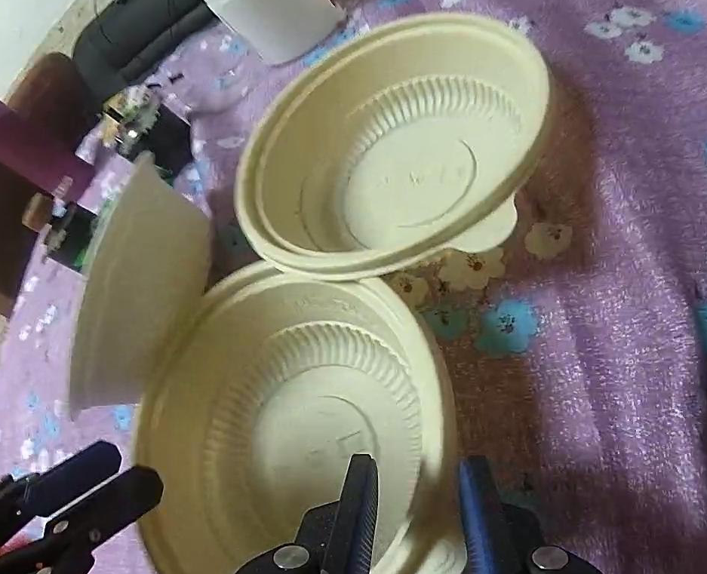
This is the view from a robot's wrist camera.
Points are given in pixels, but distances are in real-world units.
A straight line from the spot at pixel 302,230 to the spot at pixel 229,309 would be 2.0 inches long.
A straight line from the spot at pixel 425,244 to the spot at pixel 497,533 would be 3.7 inches long.
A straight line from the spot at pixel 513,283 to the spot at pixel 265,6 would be 11.9 inches long.
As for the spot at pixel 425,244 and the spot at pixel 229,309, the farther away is the spot at pixel 229,309.
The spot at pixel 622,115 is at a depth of 6.9 inches.
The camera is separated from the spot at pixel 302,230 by 8.6 inches.
